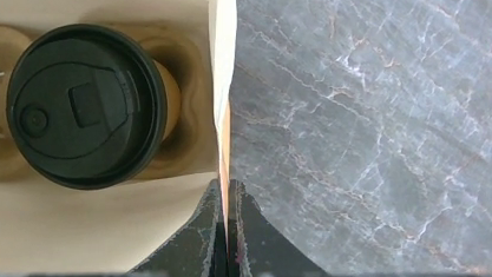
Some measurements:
Find the true width of the lid. I need it in cm. Format: JSON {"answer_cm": 7.7}
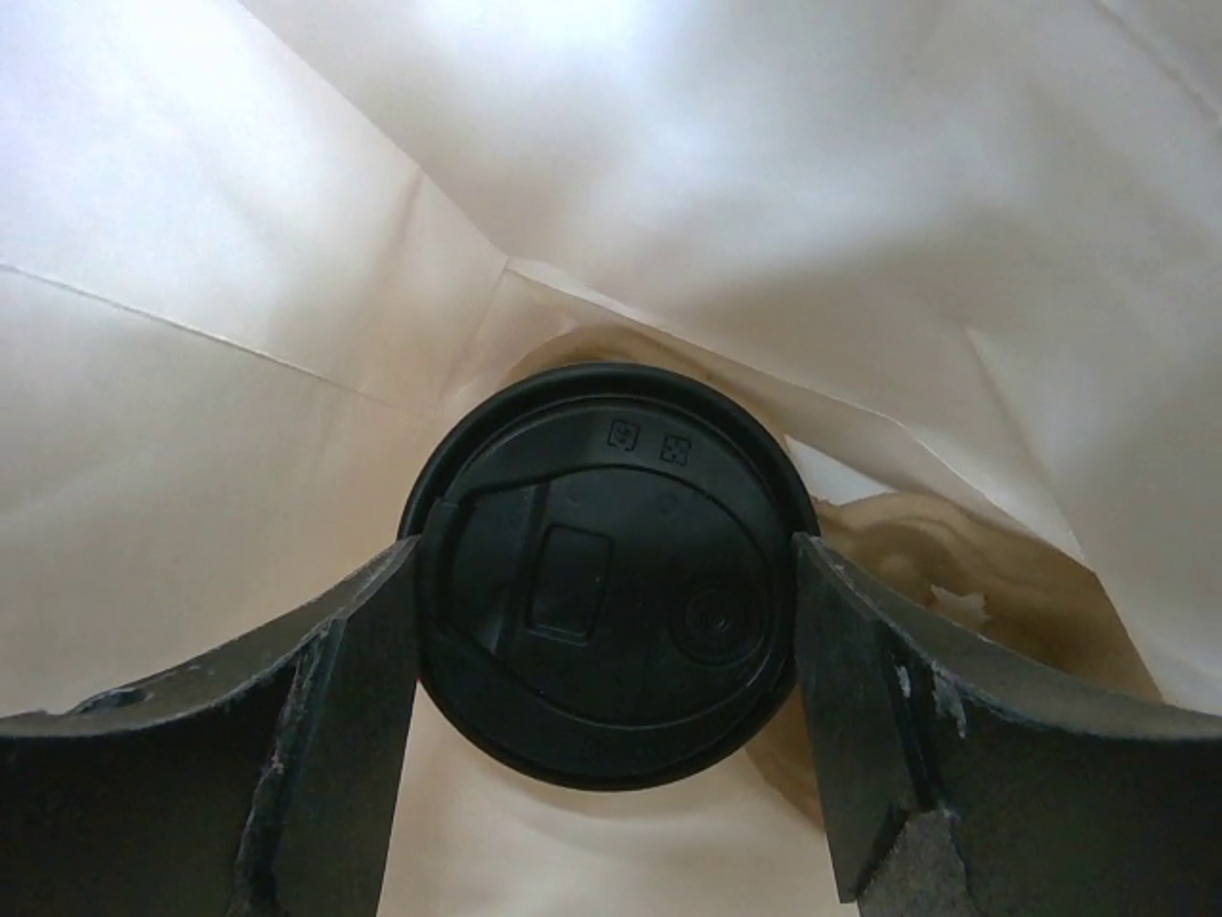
Find the true width of the black lid. I need it in cm. Format: JSON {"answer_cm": 7.0}
